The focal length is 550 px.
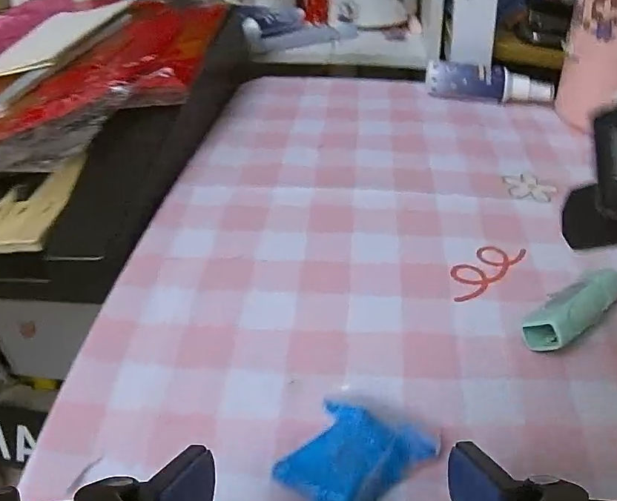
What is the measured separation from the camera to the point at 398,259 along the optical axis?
30.6 cm

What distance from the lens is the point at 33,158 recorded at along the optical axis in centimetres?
31.5

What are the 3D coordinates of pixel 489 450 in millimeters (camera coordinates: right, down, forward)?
(74, 81, 207)

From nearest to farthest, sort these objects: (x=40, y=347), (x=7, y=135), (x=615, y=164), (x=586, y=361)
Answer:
(x=615, y=164), (x=586, y=361), (x=7, y=135), (x=40, y=347)

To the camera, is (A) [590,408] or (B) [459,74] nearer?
(A) [590,408]

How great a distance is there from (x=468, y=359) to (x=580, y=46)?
1.068 feet

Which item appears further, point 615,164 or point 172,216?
point 172,216

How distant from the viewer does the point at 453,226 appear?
33.0 cm

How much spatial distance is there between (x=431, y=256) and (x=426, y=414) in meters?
0.11

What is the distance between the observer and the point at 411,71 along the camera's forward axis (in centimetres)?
58.5

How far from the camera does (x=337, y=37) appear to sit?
0.63 m

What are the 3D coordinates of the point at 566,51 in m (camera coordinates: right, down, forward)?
(0.224, -0.183, 0.432)

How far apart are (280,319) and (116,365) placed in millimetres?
84

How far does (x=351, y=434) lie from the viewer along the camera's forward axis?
0.631 feet

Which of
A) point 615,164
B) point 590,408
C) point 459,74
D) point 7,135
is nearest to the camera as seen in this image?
point 615,164

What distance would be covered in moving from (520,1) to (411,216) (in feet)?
1.14

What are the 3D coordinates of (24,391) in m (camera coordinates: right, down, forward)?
(-0.625, 0.290, 1.071)

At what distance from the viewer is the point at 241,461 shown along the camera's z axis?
8.22 inches

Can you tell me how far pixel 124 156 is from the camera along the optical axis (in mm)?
361

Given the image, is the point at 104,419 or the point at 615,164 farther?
the point at 104,419

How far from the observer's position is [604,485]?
18.9cm

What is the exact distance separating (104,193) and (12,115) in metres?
0.11

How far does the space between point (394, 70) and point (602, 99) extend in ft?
0.79
